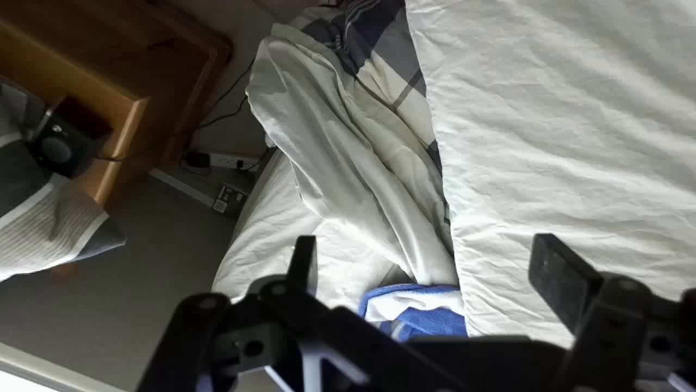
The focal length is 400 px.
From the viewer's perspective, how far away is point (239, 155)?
4.220 feet

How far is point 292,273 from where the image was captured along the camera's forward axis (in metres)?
0.13

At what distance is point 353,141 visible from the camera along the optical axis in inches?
22.07

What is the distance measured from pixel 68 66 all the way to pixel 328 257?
0.48 m

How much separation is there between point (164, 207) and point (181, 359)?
45.89 inches

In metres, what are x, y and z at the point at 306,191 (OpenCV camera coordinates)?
(-0.063, -0.010, 0.568)

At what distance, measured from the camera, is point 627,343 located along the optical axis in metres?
0.09

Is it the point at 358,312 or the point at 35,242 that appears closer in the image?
the point at 35,242

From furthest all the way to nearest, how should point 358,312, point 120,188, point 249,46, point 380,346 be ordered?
1. point 249,46
2. point 120,188
3. point 358,312
4. point 380,346

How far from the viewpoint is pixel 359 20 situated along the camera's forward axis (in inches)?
22.88

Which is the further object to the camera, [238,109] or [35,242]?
[238,109]

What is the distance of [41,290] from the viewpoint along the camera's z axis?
0.83 meters

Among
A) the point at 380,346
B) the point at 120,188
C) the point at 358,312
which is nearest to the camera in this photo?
the point at 380,346

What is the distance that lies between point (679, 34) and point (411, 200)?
34.4cm

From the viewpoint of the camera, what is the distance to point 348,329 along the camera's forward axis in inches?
3.55

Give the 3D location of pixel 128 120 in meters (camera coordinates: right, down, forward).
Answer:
(-0.348, -0.123, 0.625)

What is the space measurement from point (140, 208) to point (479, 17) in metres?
1.00

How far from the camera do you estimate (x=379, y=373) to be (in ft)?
0.25

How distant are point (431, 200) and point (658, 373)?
1.610 ft

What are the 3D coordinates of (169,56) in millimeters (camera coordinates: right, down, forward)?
(-418, -327, 921)

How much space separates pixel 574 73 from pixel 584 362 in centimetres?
42.2

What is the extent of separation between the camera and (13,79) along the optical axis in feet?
1.93
